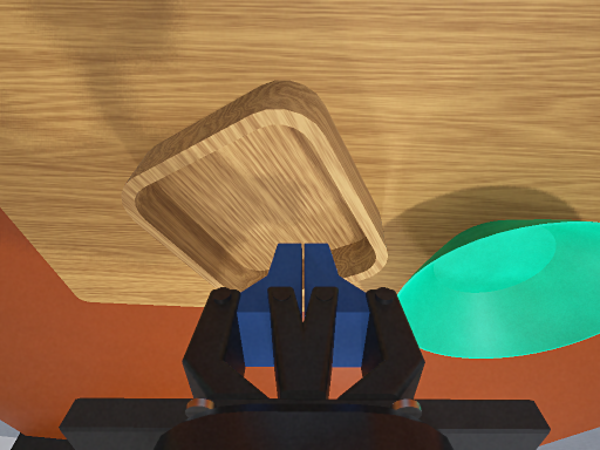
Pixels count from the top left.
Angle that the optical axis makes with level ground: 45°
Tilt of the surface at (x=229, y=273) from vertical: 0°
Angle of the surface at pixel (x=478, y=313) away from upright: 44°
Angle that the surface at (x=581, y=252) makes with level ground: 46°
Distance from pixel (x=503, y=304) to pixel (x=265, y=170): 6.9 inches
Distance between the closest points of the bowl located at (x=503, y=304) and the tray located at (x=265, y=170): 0.5 inches
